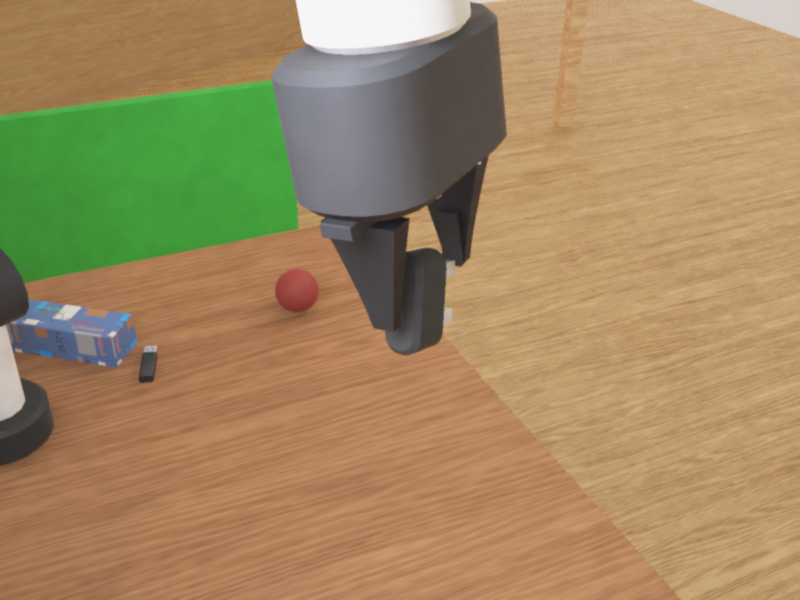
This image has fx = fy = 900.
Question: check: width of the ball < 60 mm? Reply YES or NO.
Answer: YES

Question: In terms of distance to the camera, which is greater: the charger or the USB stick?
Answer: The USB stick

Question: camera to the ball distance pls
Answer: ~934 mm

